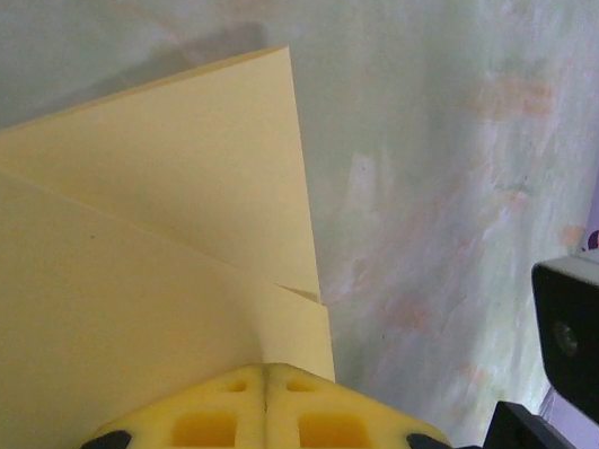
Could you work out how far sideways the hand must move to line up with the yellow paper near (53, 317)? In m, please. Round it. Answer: 0.03 m left.
